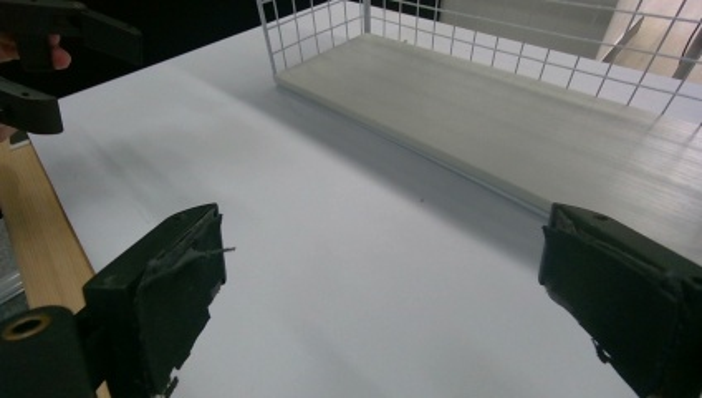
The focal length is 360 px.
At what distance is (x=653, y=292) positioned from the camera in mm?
63

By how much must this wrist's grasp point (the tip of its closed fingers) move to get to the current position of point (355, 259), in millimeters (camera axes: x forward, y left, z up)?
(123, 6, -33)

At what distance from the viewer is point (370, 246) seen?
0.24 metres

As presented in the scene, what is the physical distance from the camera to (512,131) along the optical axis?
0.29 m

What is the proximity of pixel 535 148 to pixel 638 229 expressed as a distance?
8.8cm

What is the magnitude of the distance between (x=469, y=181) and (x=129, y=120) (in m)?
0.35

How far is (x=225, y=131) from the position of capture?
352mm

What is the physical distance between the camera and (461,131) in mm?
297

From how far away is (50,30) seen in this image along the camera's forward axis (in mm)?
235

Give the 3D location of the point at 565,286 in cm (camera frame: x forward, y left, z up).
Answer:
(8.6, -5.2, -2.1)

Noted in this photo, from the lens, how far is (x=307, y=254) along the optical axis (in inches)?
9.49

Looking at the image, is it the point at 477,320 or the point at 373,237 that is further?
the point at 373,237

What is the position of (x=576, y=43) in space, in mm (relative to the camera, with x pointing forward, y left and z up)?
(1514, -961, 655)

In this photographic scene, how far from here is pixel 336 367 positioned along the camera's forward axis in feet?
0.62

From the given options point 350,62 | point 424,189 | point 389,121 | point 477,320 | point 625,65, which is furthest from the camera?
point 625,65

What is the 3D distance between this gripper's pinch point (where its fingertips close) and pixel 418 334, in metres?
0.11

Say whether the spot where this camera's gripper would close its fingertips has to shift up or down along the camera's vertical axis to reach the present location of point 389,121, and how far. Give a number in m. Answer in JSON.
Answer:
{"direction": "up", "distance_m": 0.073}

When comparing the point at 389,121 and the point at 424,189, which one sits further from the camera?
the point at 389,121

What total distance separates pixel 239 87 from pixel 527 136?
31.1 centimetres

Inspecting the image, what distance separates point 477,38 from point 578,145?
0.780 feet

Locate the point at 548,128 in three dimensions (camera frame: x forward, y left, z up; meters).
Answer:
(0.291, -0.161, 0.057)

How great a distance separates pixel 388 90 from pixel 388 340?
0.24 m

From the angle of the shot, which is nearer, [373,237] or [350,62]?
[373,237]

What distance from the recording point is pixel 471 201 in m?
0.26

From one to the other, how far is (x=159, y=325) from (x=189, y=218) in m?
0.03

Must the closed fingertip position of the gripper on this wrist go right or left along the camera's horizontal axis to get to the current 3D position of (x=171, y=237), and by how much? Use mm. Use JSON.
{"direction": "left", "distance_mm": 44}

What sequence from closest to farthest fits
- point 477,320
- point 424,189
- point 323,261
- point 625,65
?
point 477,320, point 323,261, point 424,189, point 625,65
